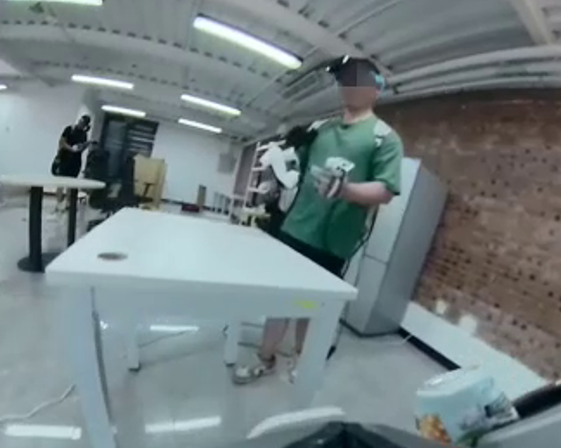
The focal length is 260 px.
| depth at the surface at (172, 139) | 19 ft. |
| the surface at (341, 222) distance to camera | 4 ft. |
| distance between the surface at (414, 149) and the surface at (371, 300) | 6 ft. |
